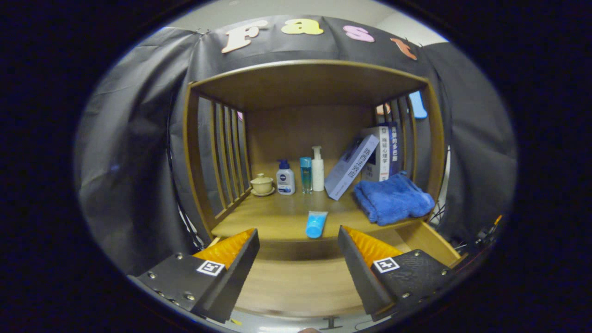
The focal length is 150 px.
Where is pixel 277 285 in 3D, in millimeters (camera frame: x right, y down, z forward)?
(-48, 283, 238)

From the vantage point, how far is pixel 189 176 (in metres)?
0.25

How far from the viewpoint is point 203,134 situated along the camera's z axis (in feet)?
1.84

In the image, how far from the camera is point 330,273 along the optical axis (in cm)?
27.0

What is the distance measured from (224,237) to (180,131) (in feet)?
1.83

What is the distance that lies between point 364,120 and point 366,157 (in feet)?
0.78

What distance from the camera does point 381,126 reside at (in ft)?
1.35

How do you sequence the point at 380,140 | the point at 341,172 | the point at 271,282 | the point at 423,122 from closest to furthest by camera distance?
1. the point at 271,282
2. the point at 380,140
3. the point at 341,172
4. the point at 423,122

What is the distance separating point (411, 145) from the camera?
1.120 feet

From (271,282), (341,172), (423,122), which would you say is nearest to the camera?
(271,282)

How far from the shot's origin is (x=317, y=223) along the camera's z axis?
275 mm

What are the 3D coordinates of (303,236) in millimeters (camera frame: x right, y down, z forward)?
(9, 147, 281)

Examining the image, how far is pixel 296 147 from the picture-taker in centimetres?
57.2

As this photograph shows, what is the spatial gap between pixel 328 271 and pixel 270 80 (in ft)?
1.70

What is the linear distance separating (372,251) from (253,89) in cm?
42.1

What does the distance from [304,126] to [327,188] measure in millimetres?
279

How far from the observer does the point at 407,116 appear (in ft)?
1.08

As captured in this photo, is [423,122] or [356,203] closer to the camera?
[356,203]

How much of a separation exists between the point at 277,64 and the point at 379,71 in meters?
0.21

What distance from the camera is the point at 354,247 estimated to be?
99mm

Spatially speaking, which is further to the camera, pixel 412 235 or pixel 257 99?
pixel 257 99

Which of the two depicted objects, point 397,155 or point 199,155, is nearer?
point 199,155

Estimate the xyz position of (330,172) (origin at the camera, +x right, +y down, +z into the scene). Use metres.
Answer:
(0.121, 0.000, 0.576)
